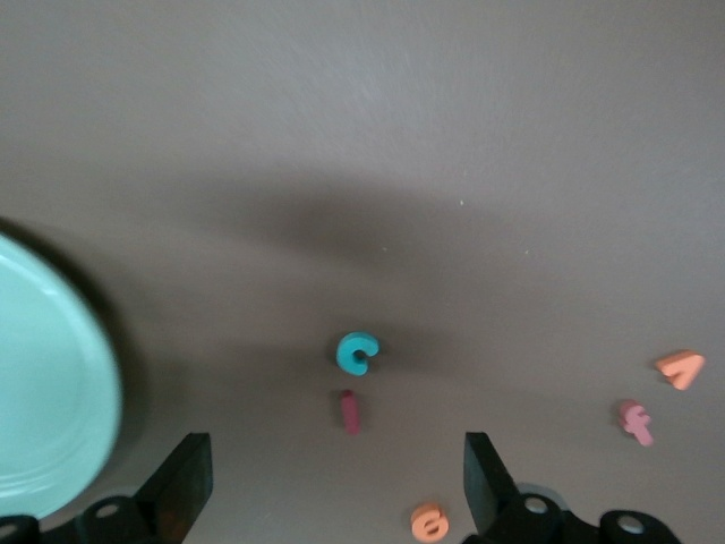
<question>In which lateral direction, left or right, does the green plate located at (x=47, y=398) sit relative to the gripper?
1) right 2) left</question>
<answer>2) left</answer>
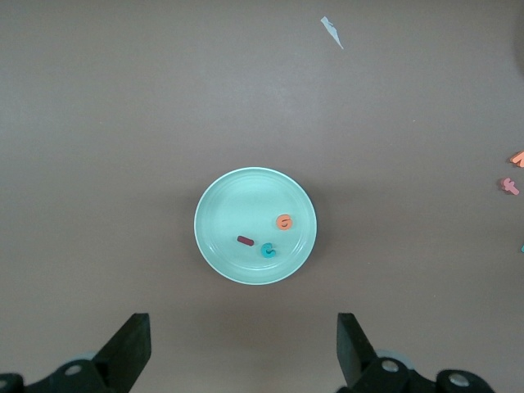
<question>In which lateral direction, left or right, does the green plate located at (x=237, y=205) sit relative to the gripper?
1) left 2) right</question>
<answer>1) left</answer>
